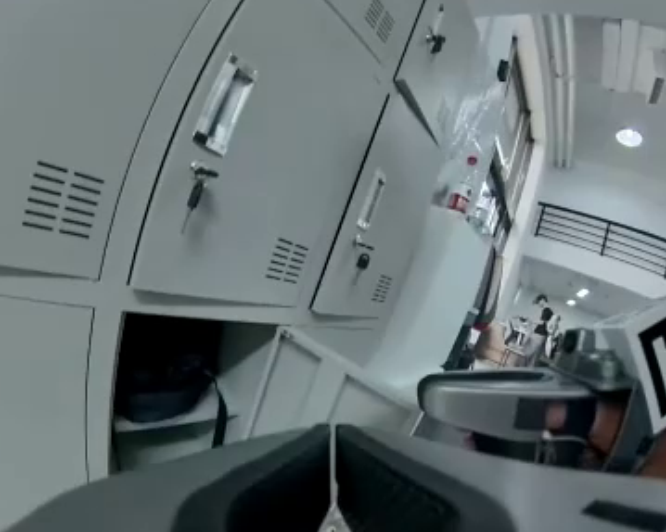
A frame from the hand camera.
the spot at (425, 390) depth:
6.6 in
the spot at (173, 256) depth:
11.4 in
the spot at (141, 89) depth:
8.8 in
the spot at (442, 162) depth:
27.0 in
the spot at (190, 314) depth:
13.1 in
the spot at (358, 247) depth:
20.2 in
